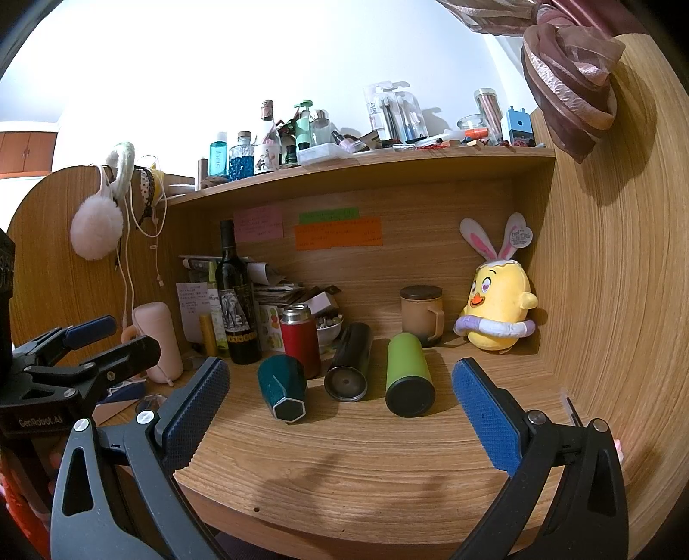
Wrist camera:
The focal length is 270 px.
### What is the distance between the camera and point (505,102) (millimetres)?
450 millimetres

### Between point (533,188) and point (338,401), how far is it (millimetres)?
521 millimetres

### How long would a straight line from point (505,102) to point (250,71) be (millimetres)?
733 millimetres

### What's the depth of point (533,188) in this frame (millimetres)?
381 millimetres

